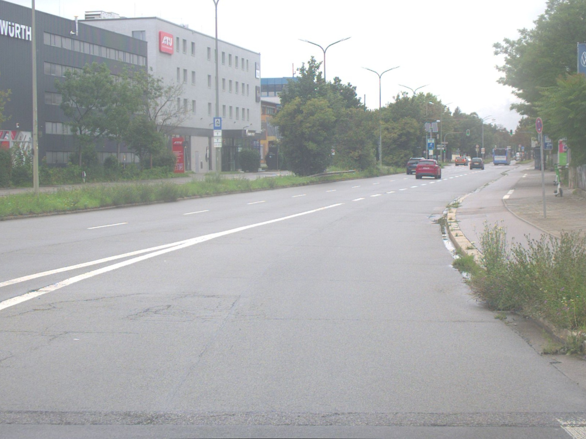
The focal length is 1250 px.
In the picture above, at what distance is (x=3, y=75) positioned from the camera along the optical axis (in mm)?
75175

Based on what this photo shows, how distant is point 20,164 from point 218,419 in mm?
70386

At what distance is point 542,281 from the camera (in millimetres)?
13372

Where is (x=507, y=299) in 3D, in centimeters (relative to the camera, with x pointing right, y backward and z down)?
(252, -1477, 93)

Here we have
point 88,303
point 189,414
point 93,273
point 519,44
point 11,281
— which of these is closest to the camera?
point 189,414

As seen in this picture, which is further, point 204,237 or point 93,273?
point 204,237

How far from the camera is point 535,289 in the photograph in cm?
1369

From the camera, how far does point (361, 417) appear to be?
8117 mm

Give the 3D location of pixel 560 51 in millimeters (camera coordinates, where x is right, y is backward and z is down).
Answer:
(15019, -70651, -9372)

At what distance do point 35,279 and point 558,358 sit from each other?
901cm

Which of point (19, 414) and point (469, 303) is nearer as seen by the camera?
point (19, 414)

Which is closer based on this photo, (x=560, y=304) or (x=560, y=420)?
(x=560, y=420)

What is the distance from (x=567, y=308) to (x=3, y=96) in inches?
2581

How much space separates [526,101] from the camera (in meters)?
78.5

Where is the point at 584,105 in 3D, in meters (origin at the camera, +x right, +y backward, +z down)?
(10.63, -46.01, -4.14)

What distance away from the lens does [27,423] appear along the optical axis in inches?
305

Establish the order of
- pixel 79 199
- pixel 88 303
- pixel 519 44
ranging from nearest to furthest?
pixel 88 303, pixel 79 199, pixel 519 44

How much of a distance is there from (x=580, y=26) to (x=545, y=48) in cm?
252

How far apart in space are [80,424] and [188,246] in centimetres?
1682

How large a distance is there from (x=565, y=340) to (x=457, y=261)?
10.2 m

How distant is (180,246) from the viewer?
2444cm

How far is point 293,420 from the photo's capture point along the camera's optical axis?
794 cm

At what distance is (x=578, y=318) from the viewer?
11681 millimetres
